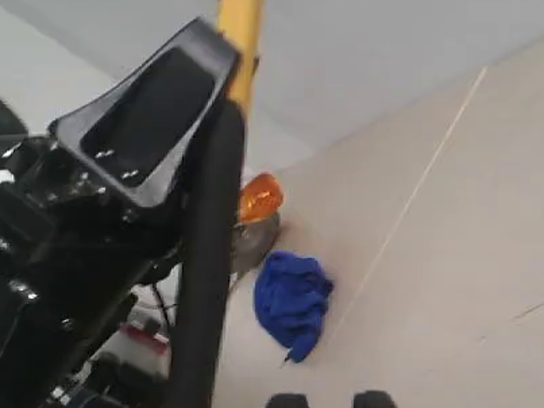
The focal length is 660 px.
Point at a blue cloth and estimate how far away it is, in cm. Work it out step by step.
Pixel: (293, 288)
Edges: (279, 342), (301, 258)
Size in the image = √((301 − 279)² + (342 − 258)²) = 87 px
Physical size ≈ 12.7 cm
Distance = focal length × physical size / size in the image = 660 × 12.7 / 87 = 96.3 cm
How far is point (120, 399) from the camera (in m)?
1.659
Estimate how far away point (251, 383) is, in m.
1.036
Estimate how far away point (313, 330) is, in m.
0.892
